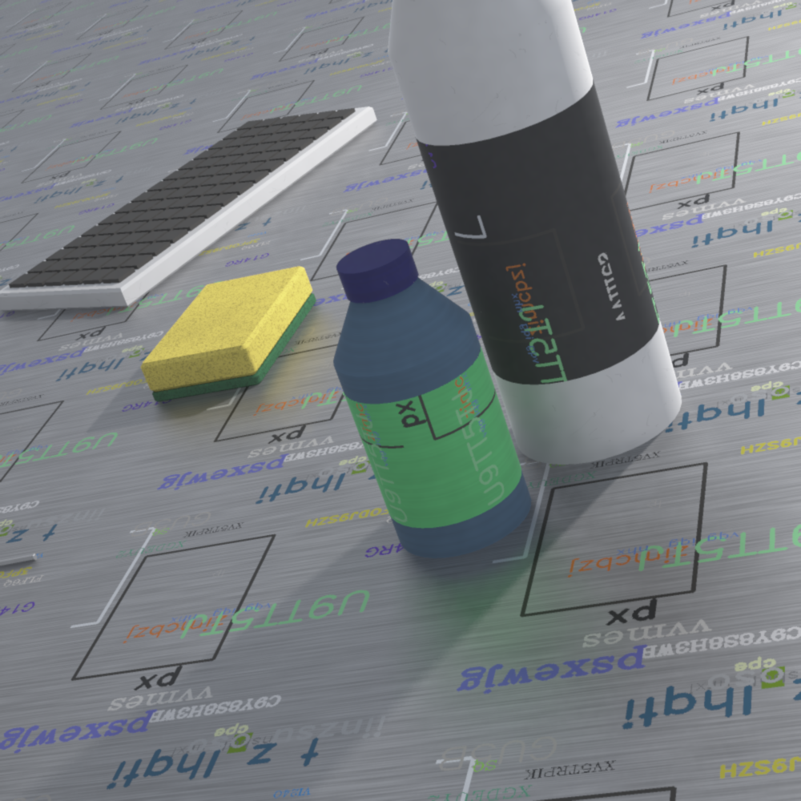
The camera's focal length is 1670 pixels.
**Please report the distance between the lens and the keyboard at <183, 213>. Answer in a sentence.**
The camera's distance to the keyboard at <183, 213> comes out to 117.6cm.

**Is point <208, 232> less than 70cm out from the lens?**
No

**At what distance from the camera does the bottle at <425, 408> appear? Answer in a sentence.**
The bottle at <425, 408> has a depth from the camera of 65.1cm.

